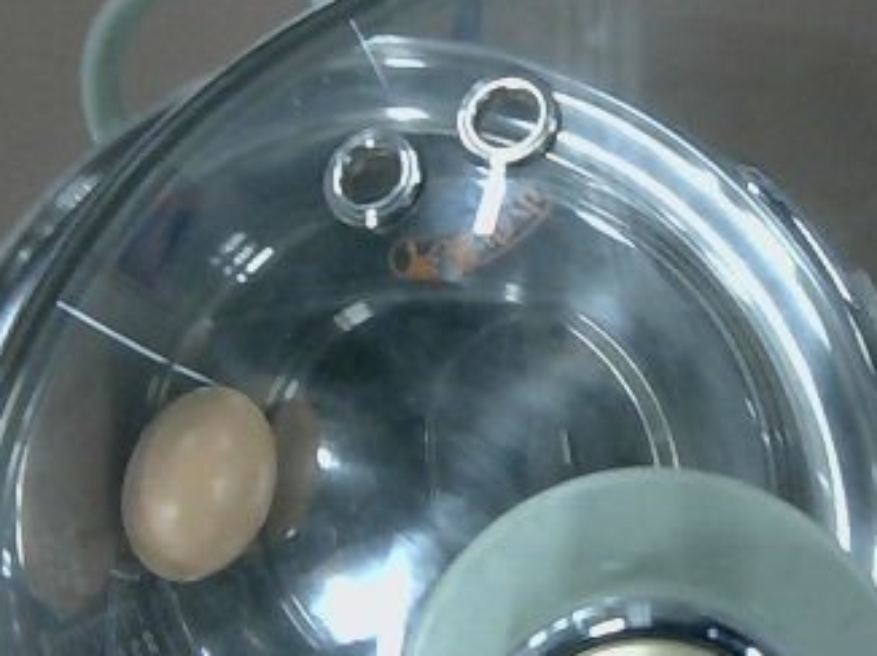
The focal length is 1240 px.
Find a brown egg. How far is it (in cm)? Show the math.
Position in the image: (205, 466)
Endpoints: (125, 483), (273, 483)
Size in pixels = 273 - 125 = 148 px
Actual size ≈ 3.0 cm
Distance = focal length * actual size / size in pixels = 1240 * 3.0 / 148 = 25.1 cm
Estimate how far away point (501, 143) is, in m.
0.227
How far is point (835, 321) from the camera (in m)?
0.231
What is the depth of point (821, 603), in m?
0.165
